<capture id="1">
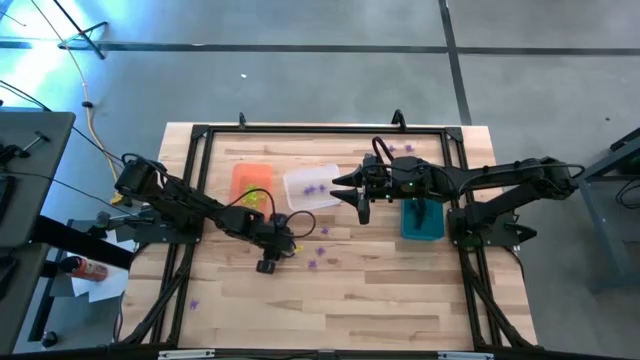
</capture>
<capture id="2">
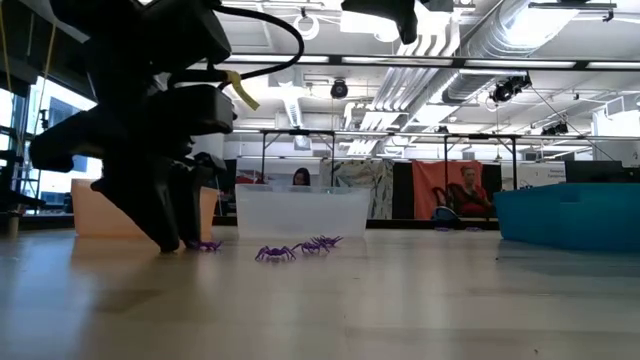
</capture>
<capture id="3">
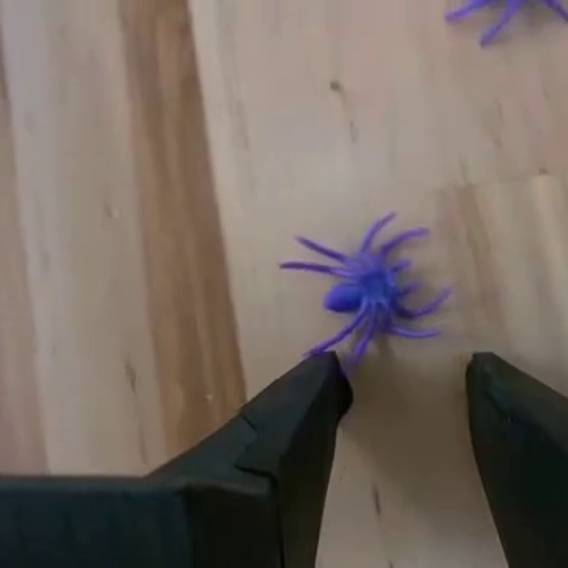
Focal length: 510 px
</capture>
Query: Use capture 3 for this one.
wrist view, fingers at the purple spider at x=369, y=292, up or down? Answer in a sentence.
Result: In the camera picture, the vertical way to aim at the purple spider at x=369, y=292 is up.
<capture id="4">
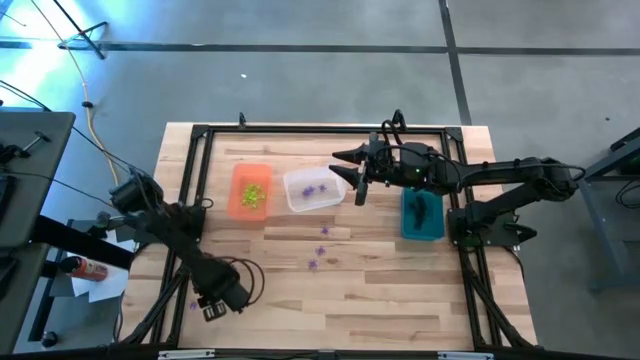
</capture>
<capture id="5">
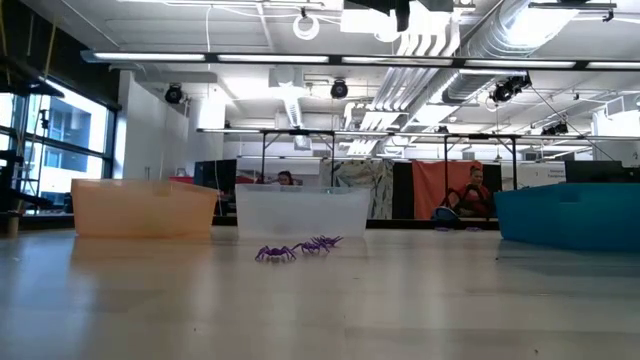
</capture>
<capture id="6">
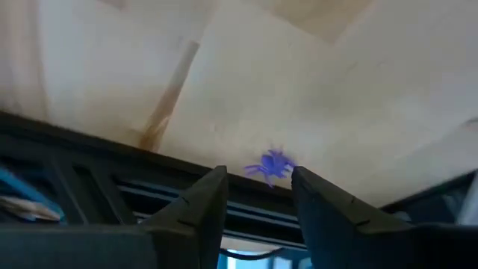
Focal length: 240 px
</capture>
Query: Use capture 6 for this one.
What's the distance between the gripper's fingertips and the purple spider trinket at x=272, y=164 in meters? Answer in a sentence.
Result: Measured from the fingertips, the purple spider trinket at x=272, y=164 is 0.045 meters away.
